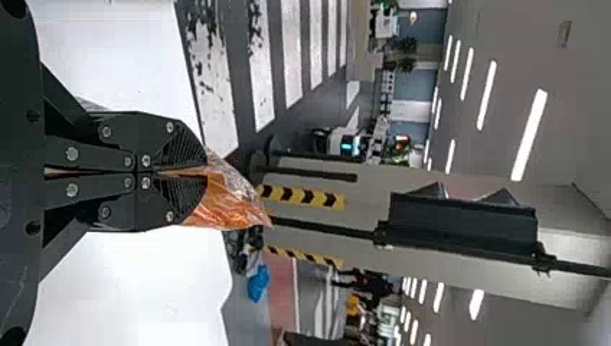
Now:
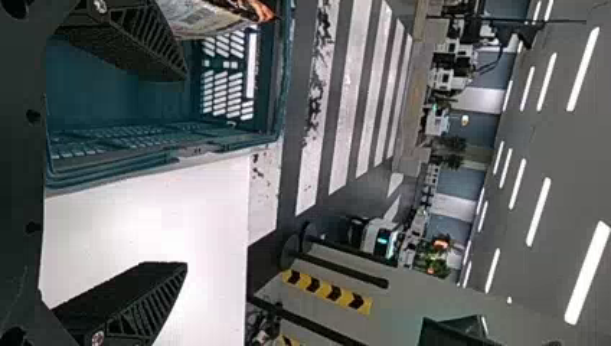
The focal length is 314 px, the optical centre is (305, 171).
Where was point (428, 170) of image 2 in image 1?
[383, 78]
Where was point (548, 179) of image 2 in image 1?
[493, 62]
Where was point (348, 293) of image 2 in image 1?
[320, 194]
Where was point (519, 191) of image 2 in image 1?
[469, 81]
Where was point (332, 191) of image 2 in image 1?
[289, 104]
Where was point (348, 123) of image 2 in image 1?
[293, 28]
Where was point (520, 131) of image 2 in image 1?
[467, 21]
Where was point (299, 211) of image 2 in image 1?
[259, 126]
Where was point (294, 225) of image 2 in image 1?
[257, 141]
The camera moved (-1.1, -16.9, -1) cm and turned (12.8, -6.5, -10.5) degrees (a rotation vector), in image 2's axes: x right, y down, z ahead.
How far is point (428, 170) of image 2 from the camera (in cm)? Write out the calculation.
In image 1: (383, 78)
Lens distortion: small
With the camera's turn undone = (383, 78) rotated by (-12.8, 6.5, 10.5) degrees = (428, 167)
Shift in y = 167 - 170 = -3 px, too small to triangulate
Estimated depth ≈ 1431.0 cm
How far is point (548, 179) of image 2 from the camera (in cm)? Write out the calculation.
In image 1: (493, 62)
Lens distortion: small
With the camera's turn undone = (493, 62) rotated by (-12.8, 6.5, 10.5) degrees = (547, 170)
Shift in y = 170 - 179 = -9 px, too small to triangulate
Estimated depth ≈ 529.8 cm
